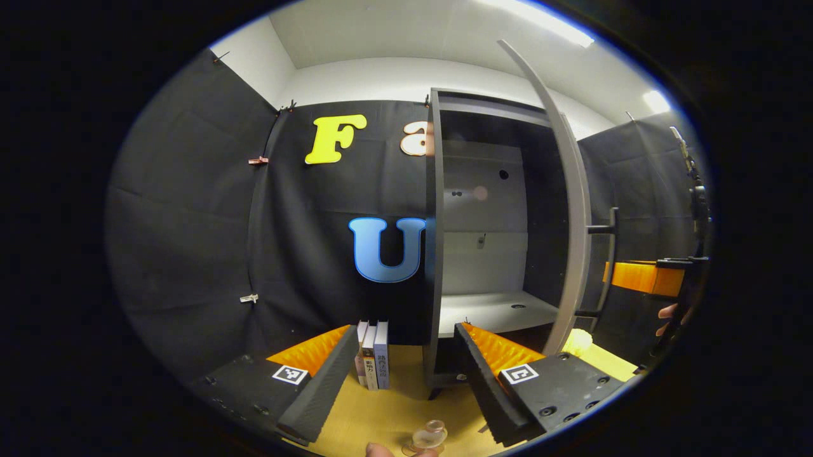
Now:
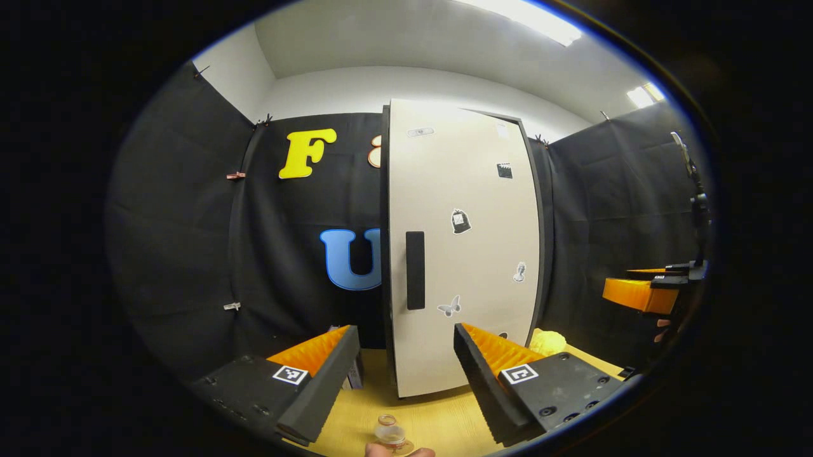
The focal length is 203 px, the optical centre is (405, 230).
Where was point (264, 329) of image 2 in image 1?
[283, 323]
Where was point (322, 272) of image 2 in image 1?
[350, 263]
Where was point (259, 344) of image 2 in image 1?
[275, 340]
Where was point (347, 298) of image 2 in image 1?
[375, 291]
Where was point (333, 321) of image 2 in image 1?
[359, 315]
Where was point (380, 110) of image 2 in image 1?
[410, 98]
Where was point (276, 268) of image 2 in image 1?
[299, 258]
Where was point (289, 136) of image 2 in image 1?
[316, 121]
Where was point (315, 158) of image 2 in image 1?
[344, 144]
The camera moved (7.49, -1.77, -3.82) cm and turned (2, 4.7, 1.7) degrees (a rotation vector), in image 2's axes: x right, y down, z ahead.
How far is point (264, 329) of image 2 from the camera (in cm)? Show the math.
Same point in image 1: (283, 323)
Lens distortion: too large to triangulate
Depth by eye ≈ 73.7 cm
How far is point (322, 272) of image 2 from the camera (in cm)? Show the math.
Same point in image 1: (350, 263)
Lens distortion: too large to triangulate
Depth by eye ≈ 83.3 cm
